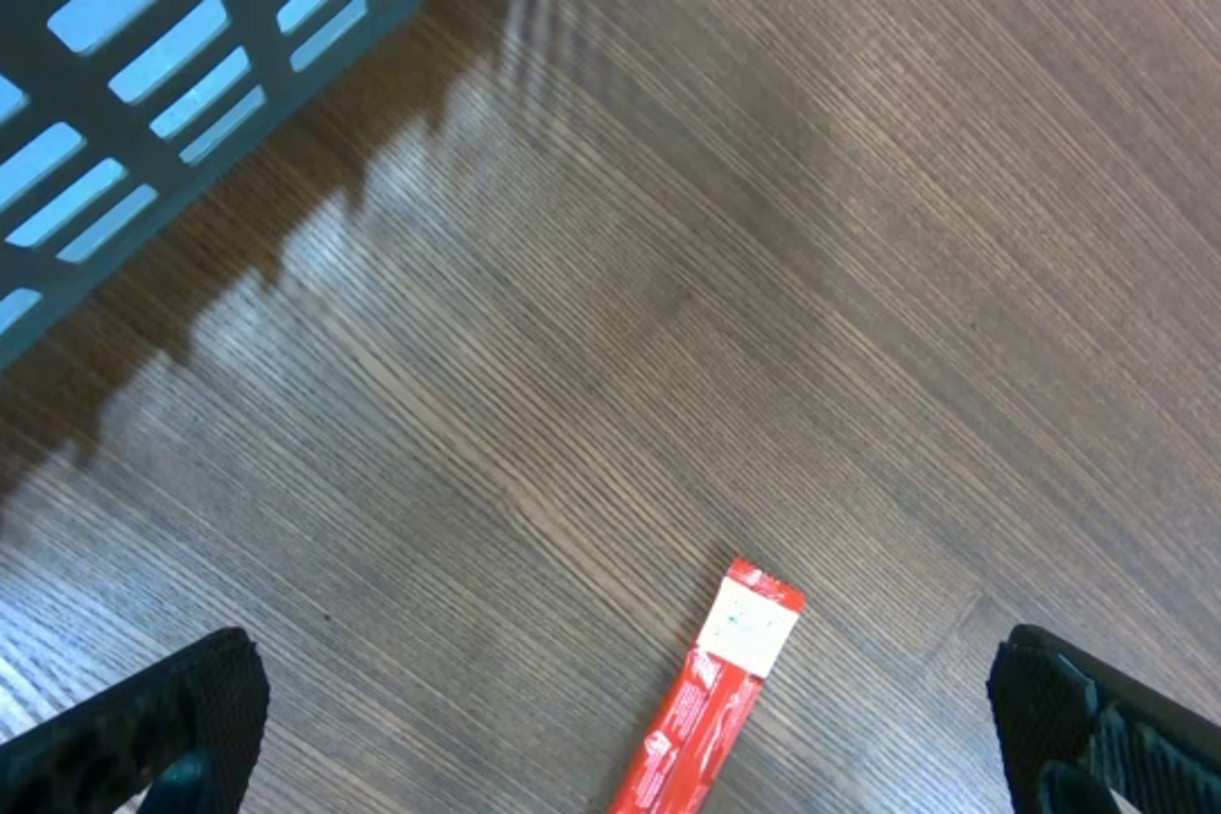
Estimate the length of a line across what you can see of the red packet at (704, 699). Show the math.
Real span: about 2.8 cm
Endpoints: (675, 685), (744, 719)
Span in the image = sqrt((744 - 675)^2 + (719 - 685)^2) = 77 px
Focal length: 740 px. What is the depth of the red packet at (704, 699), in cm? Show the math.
Depth = focal length * real span / span in the image = 740 * 2.8 / 77 = 26.9 cm
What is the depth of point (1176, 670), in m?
0.30
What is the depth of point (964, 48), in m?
0.29
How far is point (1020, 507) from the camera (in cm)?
28.8
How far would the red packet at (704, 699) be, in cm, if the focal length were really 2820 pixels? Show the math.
Depth = focal length * real span / span in the image = 2820 * 2.8 / 77 = 102.5 cm
